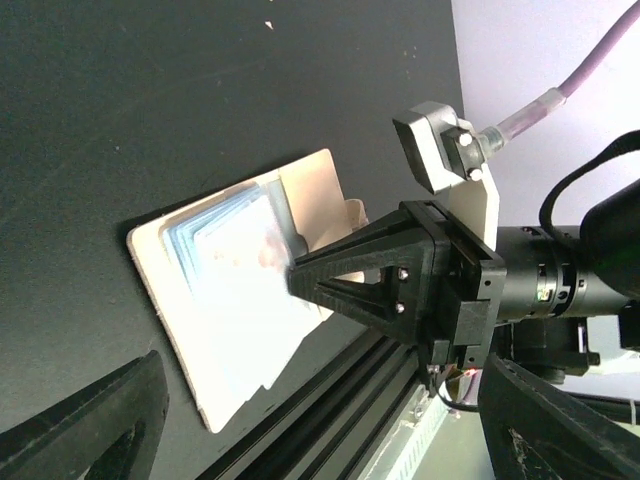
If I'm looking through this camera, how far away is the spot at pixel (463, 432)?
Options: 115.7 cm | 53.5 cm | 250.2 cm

53.5 cm

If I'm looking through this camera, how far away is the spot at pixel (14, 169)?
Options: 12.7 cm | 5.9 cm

12.7 cm

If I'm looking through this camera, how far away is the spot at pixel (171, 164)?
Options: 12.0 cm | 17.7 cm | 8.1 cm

17.7 cm

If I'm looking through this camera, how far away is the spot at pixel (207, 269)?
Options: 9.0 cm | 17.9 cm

17.9 cm

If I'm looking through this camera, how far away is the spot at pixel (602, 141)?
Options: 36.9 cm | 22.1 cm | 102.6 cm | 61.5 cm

61.5 cm

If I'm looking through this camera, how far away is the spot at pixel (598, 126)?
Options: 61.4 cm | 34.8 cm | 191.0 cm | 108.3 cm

61.4 cm

